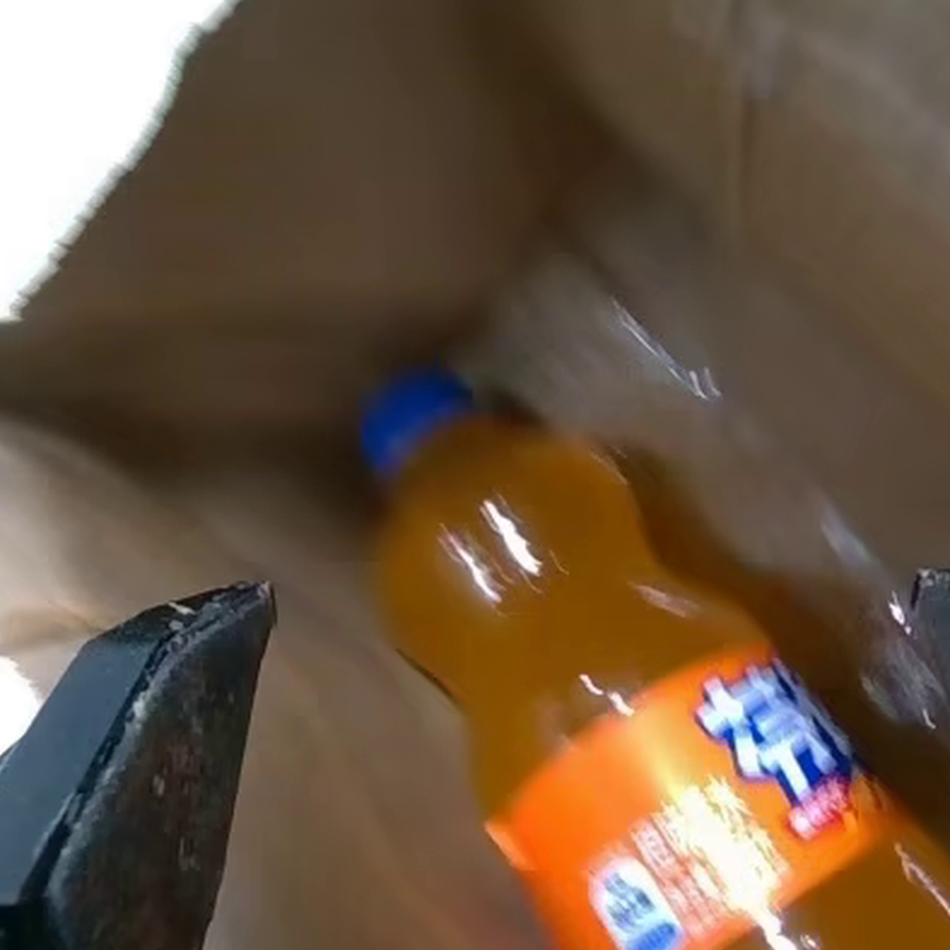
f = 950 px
To list the bottle at column 770, row 939 after the blue cap at column 423, row 401 when naming things across the image from one edge to the other, which edge, right or left, do you begin at?
Answer: left
Passing an item from the spot of the bottle at column 770, row 939 to the spot of the blue cap at column 423, row 401, which image direction does it move: left or right?
Answer: left
